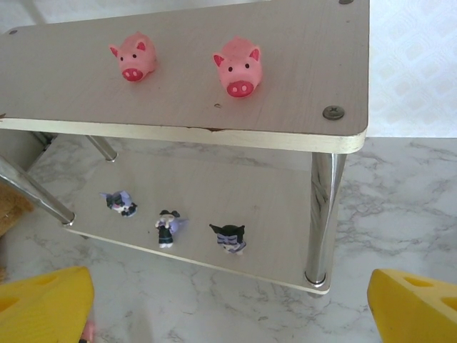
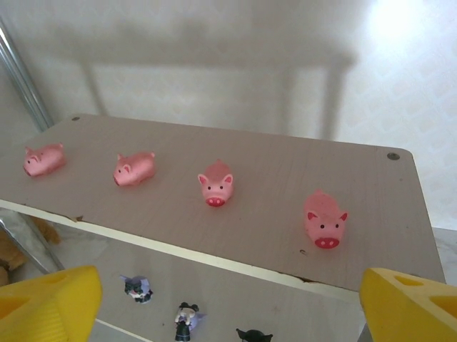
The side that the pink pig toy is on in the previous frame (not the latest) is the left.
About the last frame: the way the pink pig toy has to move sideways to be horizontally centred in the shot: left.
